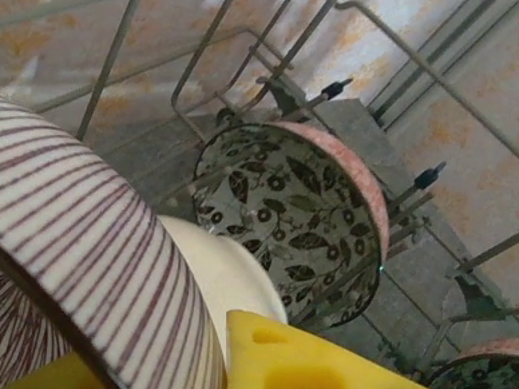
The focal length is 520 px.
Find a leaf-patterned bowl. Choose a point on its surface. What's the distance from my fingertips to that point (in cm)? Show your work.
Where the fingertips would meet: pixel (212, 337), depth ≈ 9.3 cm
Leaf-patterned bowl: pixel (282, 189), depth ≈ 32.3 cm
Forward = object depth − fingertip depth = 32.3 − 9.3 = 23.0 cm
Right of the fingertips ≈ 4.5 cm
Down from the fingertips ≈ -0.6 cm
Straight-line distance = √(forward² + right² + down²) = √(23.0² + 4.5² + (-0.6)²) = 23.4 cm
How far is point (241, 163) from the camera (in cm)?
31.6
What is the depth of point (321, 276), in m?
0.306
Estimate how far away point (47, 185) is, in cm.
6.0
